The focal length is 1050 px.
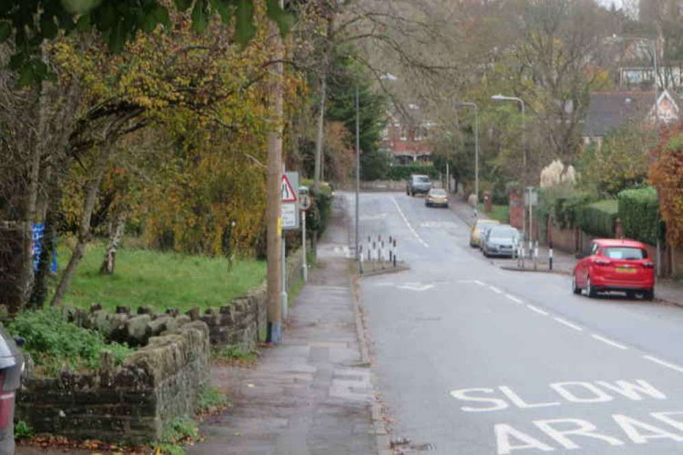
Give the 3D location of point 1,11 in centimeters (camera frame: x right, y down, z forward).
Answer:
(-209, -133, 648)

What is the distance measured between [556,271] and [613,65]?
1259 inches

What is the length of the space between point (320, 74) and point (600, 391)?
23.9 ft

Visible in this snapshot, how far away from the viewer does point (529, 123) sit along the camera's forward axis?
219ft

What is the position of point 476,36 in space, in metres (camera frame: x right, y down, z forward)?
(8.47, -11.95, 65.88)

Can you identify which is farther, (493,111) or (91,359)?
(493,111)

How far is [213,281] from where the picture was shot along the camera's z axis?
928 inches

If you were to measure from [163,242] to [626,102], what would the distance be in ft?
168

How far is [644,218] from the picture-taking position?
38.8m

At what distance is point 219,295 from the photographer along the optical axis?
69.4 ft

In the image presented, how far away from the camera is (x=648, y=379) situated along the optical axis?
14328mm

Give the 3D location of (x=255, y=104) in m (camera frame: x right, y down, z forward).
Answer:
(-1.36, -1.95, 16.66)

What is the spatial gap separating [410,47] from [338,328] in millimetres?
9224

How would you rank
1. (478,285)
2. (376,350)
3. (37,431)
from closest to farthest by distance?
(37,431), (376,350), (478,285)

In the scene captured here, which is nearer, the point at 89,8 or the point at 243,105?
the point at 89,8

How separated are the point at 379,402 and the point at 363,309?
14.4 m

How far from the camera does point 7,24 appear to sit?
6.61 m

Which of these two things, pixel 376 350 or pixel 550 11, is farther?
pixel 550 11

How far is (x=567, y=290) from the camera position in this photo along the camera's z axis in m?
33.4

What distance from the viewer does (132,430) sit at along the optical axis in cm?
859

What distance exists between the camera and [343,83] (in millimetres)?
35156

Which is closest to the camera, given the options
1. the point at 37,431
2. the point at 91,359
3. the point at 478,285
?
the point at 37,431

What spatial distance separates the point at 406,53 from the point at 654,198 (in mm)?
15410
